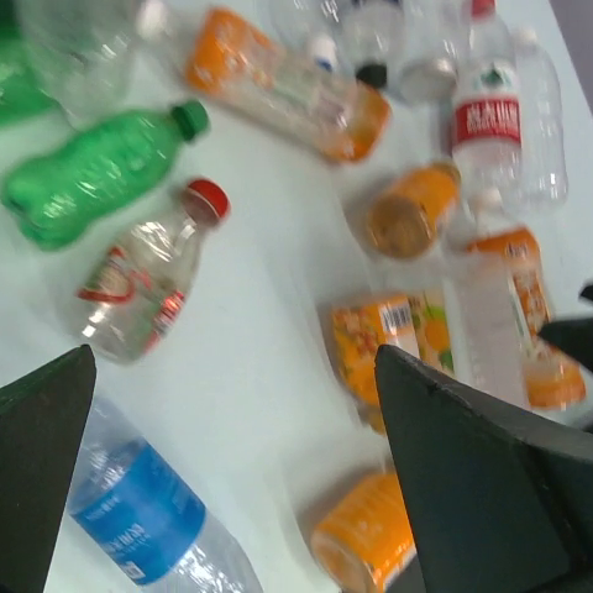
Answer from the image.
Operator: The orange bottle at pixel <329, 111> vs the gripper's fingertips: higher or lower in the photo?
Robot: Higher
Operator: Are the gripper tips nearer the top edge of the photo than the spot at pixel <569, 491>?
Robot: Yes
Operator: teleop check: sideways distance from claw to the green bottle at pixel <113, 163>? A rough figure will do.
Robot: Left: 83 millimeters
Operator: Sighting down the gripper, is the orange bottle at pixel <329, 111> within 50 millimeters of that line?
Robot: No
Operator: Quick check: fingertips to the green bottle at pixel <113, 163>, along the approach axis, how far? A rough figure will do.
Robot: 199 millimeters
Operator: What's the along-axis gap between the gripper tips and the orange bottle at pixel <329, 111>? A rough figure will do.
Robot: 288 millimeters
